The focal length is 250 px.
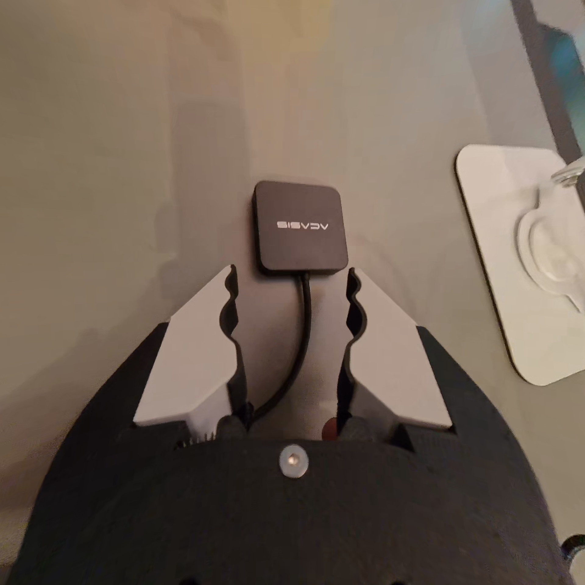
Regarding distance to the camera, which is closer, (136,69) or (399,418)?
(399,418)

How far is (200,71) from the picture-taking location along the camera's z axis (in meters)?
0.171

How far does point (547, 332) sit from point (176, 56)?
1.220ft

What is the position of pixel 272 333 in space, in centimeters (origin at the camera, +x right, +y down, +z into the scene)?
(-1.3, 2.6, 15.5)

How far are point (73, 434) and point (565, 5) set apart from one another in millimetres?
703

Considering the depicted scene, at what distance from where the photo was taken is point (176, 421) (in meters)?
0.060

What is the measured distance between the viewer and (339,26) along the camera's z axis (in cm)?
21.8

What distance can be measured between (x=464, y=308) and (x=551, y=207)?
0.164 meters

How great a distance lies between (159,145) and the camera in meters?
0.155

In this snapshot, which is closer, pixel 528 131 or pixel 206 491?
pixel 206 491

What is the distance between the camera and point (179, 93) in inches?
6.47

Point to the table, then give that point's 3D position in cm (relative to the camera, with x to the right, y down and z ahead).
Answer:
(126,158), at (-10.0, -8.1, 14.8)

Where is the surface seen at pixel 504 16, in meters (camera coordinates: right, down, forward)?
(0.260, -0.338, 0.301)

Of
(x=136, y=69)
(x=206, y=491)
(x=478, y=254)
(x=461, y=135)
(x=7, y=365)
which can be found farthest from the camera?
(x=461, y=135)

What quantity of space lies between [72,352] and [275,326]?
0.348 feet

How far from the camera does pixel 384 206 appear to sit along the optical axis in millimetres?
198

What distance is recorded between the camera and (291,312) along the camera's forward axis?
161mm

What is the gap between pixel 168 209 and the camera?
149 millimetres
